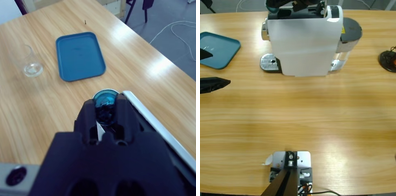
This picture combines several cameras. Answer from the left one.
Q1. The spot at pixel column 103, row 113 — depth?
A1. 0.11 m

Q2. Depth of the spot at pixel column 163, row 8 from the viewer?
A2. 2.02 m

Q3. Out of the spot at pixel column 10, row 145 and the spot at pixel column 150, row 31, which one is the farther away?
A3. The spot at pixel column 150, row 31

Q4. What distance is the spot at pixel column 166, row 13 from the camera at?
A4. 1.95 m

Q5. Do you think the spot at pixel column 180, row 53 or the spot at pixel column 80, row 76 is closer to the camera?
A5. The spot at pixel column 80, row 76

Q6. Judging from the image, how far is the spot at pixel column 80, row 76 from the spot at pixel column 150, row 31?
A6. 1.78 m

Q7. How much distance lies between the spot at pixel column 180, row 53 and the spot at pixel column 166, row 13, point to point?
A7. 0.91 m

